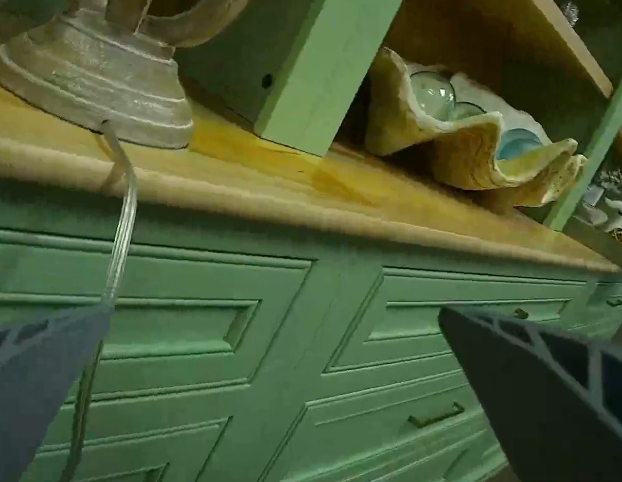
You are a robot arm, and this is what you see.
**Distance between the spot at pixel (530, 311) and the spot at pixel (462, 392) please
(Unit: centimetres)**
18.7 cm

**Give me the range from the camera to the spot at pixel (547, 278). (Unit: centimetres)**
88.1 cm

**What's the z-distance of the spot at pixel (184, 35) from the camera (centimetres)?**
29.8 cm

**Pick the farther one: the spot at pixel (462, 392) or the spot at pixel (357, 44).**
the spot at pixel (462, 392)

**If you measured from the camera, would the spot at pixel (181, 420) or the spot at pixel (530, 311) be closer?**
the spot at pixel (181, 420)

